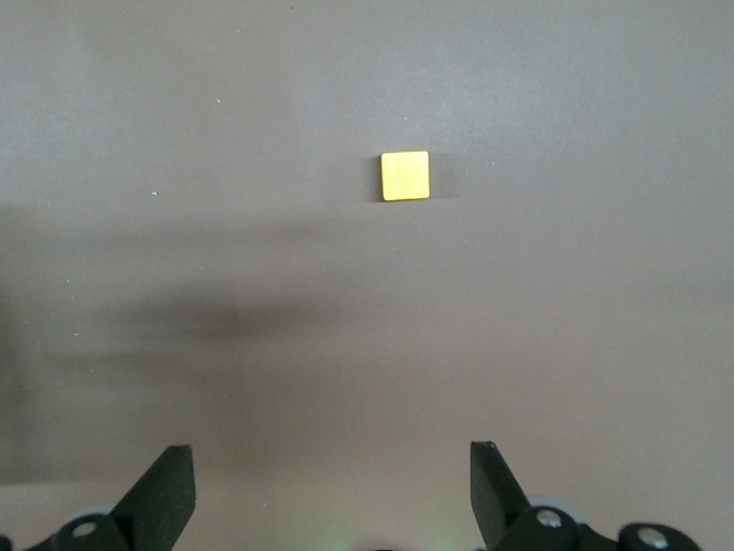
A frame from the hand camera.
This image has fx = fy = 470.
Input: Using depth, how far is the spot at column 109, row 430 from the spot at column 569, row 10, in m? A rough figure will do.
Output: 0.77 meters
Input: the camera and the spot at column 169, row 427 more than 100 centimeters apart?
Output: nope
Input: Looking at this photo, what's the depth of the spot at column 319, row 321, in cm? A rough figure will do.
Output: 60 centimeters
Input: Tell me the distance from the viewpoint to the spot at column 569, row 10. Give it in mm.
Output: 507 millimeters
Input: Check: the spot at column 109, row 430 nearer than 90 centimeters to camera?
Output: yep
